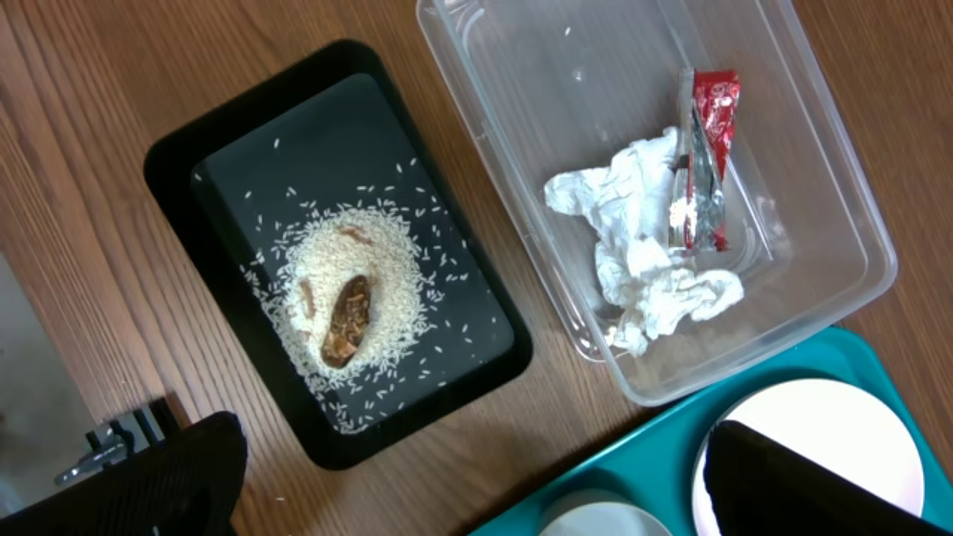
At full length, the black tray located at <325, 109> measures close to 0.281 meters.
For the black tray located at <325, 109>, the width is 0.191 meters.
